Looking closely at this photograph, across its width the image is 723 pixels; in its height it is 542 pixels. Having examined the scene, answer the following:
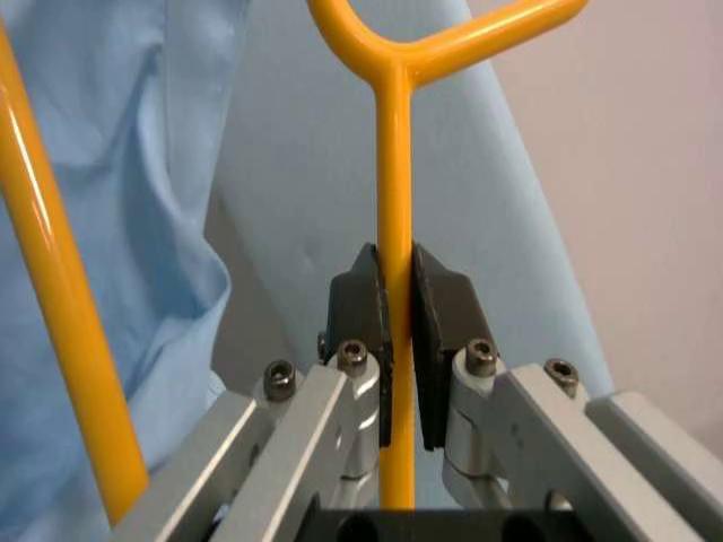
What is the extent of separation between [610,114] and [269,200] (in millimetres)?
493

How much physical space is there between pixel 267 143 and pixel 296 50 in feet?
0.32

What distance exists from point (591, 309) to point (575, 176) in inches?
6.31

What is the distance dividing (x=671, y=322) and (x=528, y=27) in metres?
0.60

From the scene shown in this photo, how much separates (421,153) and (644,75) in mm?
334

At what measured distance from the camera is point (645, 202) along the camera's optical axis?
52.5 centimetres

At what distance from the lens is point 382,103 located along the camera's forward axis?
0.378 ft

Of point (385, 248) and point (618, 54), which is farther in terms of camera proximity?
point (618, 54)

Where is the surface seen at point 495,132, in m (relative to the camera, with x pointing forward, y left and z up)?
(0.437, -0.165, 0.126)

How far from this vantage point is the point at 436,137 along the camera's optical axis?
0.45m

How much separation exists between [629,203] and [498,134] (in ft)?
0.83

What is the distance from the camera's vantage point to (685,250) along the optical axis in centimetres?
52.4

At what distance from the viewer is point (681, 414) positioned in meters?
0.57

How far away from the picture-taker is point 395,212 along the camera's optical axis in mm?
115

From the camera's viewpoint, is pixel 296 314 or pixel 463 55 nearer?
pixel 463 55

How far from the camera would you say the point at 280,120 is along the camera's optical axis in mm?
477

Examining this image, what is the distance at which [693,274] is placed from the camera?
527 millimetres

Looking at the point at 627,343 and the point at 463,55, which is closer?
the point at 463,55

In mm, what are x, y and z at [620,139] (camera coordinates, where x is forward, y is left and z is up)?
(518, -378, 144)

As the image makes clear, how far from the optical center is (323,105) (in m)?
0.46

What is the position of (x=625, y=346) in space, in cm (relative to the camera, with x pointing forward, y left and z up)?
(56.7, -42.1, -8.7)
